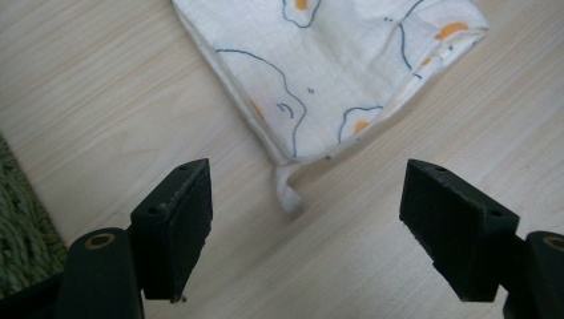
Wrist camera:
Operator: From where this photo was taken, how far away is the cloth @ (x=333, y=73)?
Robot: Approximately 15.7cm.
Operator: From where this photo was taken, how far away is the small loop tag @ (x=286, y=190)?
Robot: Approximately 16.2cm.
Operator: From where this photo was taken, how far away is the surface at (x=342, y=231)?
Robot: Approximately 15.7cm.
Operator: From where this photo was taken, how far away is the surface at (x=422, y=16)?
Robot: Approximately 16.4cm.
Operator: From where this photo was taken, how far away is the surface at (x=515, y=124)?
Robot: Approximately 16.8cm.
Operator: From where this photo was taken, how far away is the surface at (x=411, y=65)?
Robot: Approximately 15.6cm.
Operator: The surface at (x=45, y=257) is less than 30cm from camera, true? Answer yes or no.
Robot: Yes.
